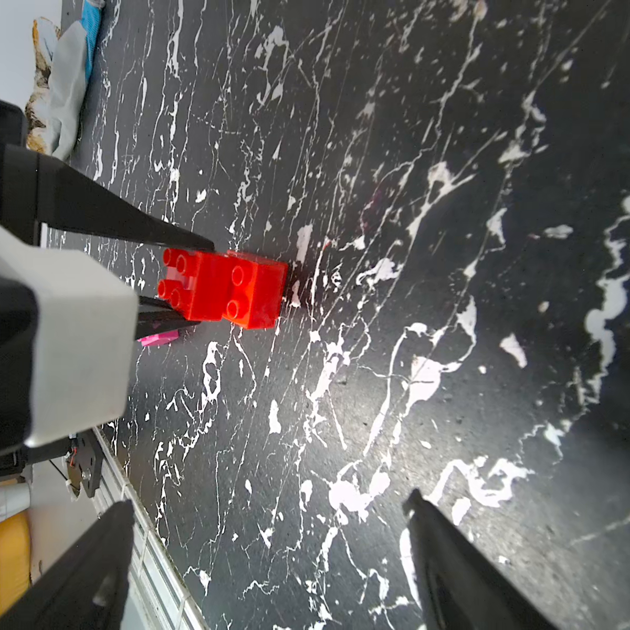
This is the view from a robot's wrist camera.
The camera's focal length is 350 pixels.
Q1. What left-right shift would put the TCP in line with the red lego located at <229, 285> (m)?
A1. About 0.023 m left.

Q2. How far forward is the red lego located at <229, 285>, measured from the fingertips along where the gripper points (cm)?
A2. Estimated 10.0 cm.

